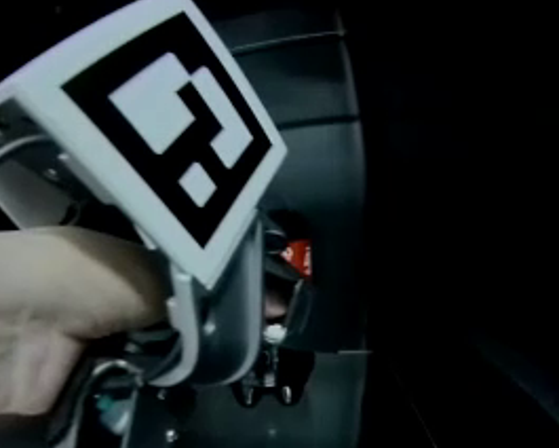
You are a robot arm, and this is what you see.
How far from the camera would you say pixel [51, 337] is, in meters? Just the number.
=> 0.082
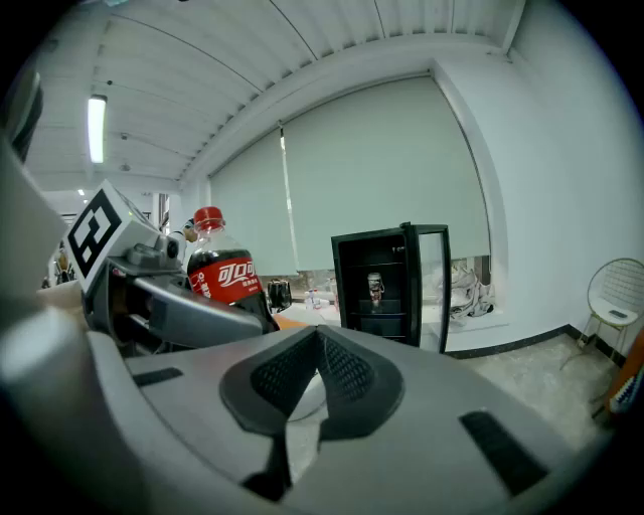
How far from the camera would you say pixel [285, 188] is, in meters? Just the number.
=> 1.544
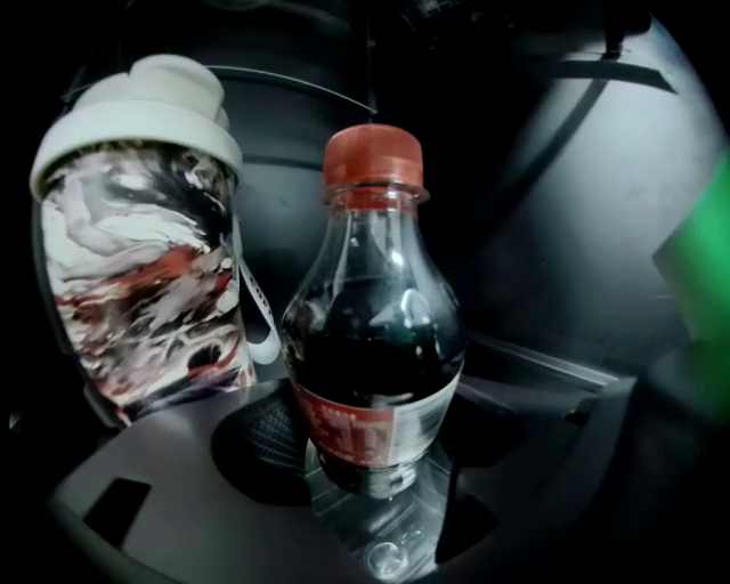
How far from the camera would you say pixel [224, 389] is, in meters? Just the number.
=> 0.046
